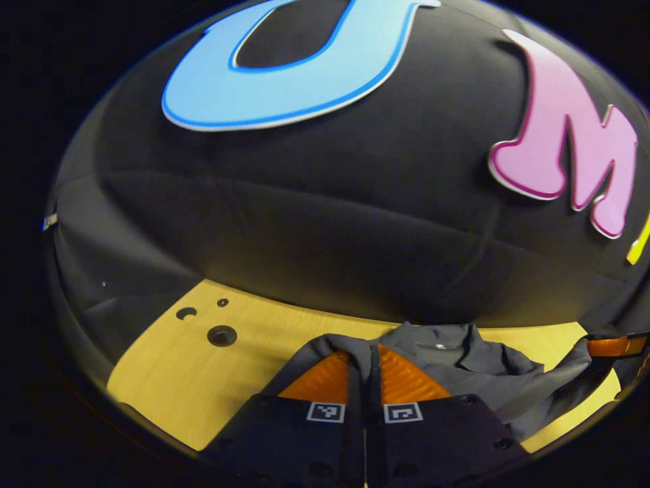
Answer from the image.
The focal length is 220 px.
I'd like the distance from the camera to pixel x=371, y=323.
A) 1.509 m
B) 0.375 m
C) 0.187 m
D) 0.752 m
B)
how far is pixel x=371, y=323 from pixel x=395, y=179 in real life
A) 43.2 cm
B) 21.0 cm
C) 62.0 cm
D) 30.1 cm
D)
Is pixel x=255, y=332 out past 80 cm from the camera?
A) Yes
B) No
B)
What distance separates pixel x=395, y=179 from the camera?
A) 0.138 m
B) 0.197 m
B)
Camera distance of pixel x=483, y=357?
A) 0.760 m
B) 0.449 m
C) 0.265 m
C)
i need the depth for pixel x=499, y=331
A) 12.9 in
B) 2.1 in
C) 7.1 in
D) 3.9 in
A)
